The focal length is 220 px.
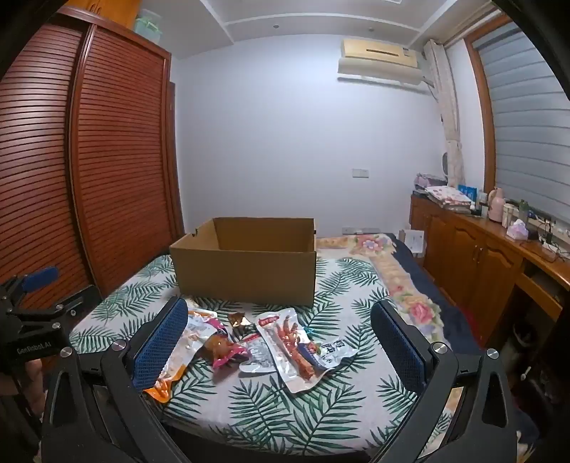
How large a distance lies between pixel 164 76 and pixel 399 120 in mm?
2172

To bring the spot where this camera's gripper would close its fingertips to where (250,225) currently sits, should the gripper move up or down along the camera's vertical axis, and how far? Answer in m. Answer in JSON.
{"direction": "up", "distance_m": 0.068}

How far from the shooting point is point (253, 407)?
0.720ft

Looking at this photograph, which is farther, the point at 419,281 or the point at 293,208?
the point at 293,208

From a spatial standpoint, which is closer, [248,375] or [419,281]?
[248,375]

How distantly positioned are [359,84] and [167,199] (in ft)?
6.815

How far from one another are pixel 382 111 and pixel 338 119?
0.491 meters

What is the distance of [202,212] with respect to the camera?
2.414m

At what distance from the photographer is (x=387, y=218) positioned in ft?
7.138

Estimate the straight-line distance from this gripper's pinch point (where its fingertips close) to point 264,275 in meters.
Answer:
0.293

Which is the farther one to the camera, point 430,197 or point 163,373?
point 430,197

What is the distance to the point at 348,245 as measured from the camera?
1.412m

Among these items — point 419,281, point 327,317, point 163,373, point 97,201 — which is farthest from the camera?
point 419,281

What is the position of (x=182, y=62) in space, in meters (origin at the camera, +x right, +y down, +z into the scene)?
(-1.166, -2.096, 1.814)

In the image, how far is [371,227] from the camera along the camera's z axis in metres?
2.238

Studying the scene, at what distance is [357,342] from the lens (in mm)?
327

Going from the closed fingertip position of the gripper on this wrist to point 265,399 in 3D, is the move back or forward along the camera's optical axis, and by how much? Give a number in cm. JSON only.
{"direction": "forward", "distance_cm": 10.5}

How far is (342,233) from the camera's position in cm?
230.6

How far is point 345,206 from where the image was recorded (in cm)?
220.1

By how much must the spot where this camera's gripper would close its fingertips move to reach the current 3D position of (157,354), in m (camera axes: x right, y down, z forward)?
(-0.055, 0.015, -0.054)

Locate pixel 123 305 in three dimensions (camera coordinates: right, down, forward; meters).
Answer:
(-0.374, 0.166, 0.410)

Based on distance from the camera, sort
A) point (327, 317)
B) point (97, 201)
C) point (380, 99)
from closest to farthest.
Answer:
1. point (327, 317)
2. point (97, 201)
3. point (380, 99)

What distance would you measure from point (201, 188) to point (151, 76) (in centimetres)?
149.1

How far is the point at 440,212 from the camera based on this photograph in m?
1.466

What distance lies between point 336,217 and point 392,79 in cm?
167.2

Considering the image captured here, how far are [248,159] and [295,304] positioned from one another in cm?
198.9

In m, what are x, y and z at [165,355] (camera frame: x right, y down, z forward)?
(-0.054, 0.057, 0.082)
